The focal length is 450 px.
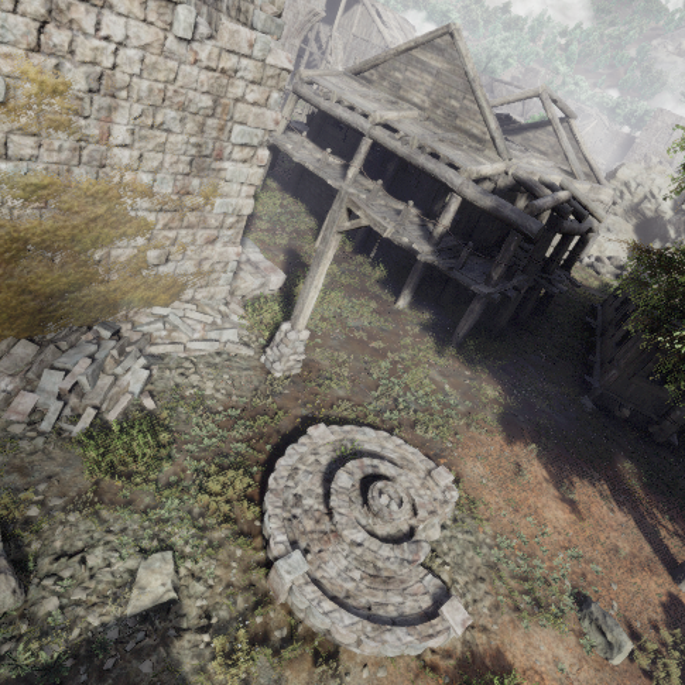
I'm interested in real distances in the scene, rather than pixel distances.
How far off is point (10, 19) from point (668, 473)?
1763 cm

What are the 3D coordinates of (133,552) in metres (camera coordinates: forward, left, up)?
(7.21, 3.04, -3.05)

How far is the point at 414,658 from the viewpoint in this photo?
7.16 metres

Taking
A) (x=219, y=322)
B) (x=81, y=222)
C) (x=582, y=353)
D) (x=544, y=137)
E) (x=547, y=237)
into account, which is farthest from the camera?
(x=544, y=137)

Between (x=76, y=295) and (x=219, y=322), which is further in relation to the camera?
(x=219, y=322)

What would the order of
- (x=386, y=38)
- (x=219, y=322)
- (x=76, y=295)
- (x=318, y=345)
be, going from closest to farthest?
(x=76, y=295) → (x=219, y=322) → (x=318, y=345) → (x=386, y=38)

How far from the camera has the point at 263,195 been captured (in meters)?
20.2

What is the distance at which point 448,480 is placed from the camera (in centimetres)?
955

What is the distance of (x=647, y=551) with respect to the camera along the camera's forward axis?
33.8 feet

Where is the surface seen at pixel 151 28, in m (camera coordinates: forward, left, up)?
(7.07, 3.06, 5.07)

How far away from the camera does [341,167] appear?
1800 cm

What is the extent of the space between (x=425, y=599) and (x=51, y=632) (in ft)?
17.0

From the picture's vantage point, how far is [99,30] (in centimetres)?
669

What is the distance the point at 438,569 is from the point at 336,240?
6607 mm

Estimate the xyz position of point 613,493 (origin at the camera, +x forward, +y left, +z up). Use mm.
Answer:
(11523, -6980, -3828)

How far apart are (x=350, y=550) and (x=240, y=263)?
8795 millimetres

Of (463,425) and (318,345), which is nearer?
(463,425)

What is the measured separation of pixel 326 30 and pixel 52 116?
1705 inches

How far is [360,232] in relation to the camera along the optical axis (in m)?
18.6

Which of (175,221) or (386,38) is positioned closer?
(175,221)

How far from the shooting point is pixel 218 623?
6858 mm

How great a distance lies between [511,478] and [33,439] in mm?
9761

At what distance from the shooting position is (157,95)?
25.6 feet
